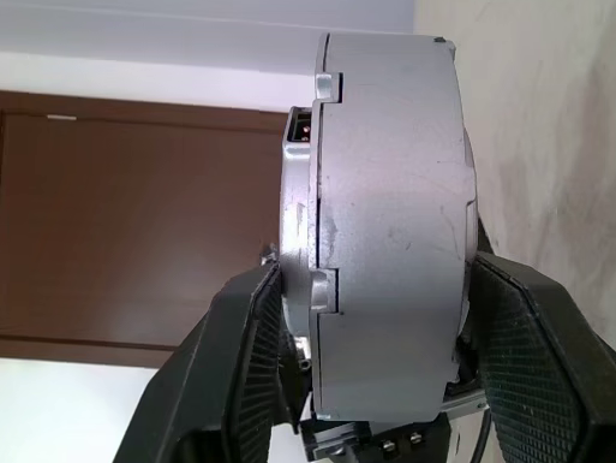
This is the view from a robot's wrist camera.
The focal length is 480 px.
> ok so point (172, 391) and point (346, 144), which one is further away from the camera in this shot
point (346, 144)
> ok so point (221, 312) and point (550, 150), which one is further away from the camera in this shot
point (550, 150)
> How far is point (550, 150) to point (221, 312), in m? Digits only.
0.214
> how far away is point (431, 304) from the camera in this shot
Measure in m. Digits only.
0.086
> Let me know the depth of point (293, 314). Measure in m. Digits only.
0.096
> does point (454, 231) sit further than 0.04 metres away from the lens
yep
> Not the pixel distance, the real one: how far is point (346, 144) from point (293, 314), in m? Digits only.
0.035
